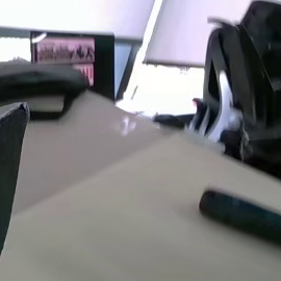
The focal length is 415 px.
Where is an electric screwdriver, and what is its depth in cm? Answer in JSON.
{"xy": [271, 225], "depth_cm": 47.0}
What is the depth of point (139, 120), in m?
0.75
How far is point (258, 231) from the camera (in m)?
0.47
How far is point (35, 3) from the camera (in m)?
1.01
